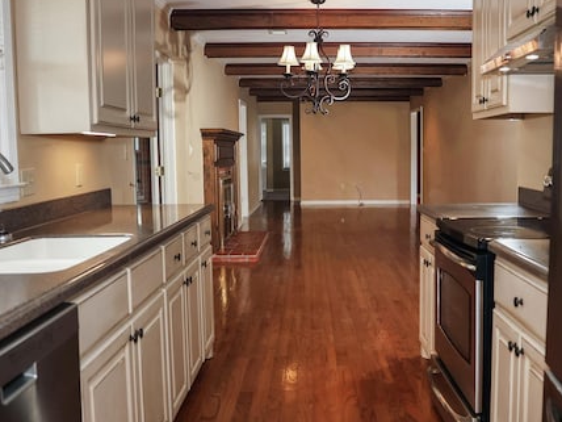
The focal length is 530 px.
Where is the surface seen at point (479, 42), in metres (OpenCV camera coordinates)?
(1.12, -0.94, 2.89)

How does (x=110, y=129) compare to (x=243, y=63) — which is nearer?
(x=110, y=129)

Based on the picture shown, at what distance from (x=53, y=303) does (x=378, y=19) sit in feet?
14.1

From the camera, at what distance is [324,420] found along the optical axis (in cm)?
247

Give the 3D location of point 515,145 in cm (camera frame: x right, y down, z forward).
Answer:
(255, -71, 560)

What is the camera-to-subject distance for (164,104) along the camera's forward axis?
5.17m

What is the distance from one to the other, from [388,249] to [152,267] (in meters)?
4.75

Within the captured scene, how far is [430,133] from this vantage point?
9.62 meters

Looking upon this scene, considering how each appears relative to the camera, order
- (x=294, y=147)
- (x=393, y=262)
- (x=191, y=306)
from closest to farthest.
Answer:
(x=191, y=306)
(x=393, y=262)
(x=294, y=147)

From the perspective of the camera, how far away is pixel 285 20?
15.7ft

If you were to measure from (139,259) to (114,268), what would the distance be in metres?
0.25

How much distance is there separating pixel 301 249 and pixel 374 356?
3431mm

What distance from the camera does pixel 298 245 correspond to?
22.4 ft

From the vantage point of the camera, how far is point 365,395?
269cm

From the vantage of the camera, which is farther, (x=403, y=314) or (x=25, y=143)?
(x=403, y=314)

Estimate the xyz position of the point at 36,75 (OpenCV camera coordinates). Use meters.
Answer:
(-1.03, -0.58, 2.31)

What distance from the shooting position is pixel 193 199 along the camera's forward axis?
5.93 metres

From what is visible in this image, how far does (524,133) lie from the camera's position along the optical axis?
123 inches

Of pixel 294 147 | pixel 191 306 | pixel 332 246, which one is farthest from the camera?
pixel 294 147

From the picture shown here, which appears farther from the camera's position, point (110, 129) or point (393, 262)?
point (393, 262)

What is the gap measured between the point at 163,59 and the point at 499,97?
131 inches

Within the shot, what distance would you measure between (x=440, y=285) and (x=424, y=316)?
55 centimetres

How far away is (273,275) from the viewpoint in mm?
5222
